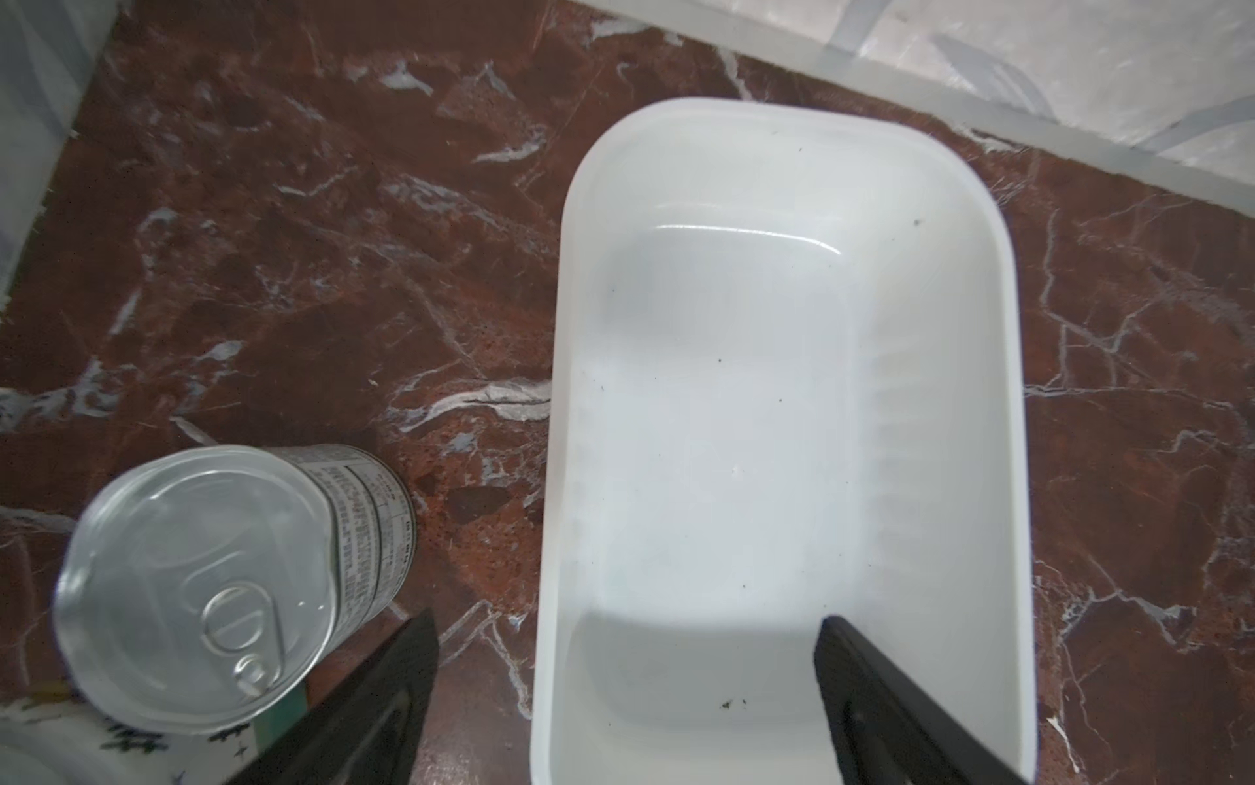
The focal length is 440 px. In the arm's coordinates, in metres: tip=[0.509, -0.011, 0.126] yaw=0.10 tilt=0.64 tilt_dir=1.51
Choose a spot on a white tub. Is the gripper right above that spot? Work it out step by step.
White tub: at (786, 426)
Where the gripper would land: (597, 550)
Gap right in the image ≈ 0.093 m
Gap up in the image ≈ 0.052 m
Image right, in the arm's axes = (cos(yaw), sin(yaw)) = (cos(0.10), sin(0.10)) = (0.995, 0.100)
Image up, in the arm's axes = (-sin(yaw), cos(yaw)) = (-0.100, 0.995)
Move = gap right × image right + gap up × image up = 0.093 × (0.995, 0.100) + 0.052 × (-0.100, 0.995) = (0.087, 0.061) m
Goal = tip + move = (0.509, -0.011) + (0.087, 0.061) = (0.596, 0.050) m
Length of the move = √(0.087² + 0.061²) = 0.106 m
Lined up (within 0.02 m)? 0.106 ≥ 0.02, so no
